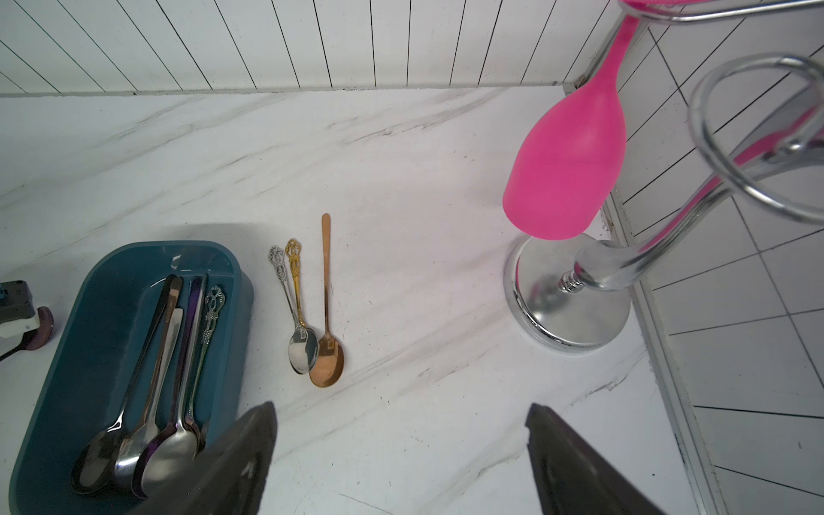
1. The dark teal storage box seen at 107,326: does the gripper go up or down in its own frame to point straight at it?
down
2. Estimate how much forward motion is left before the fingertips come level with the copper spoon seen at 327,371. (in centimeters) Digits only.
16.4
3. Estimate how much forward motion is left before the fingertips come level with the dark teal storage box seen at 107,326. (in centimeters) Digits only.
18.8
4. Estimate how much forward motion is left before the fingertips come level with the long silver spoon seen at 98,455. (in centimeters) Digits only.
10.7
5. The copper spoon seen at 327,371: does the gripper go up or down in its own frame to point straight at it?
down
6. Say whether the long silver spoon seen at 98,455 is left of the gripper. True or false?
True
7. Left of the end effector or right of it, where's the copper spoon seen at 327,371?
left
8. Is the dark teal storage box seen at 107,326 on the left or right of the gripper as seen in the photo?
left
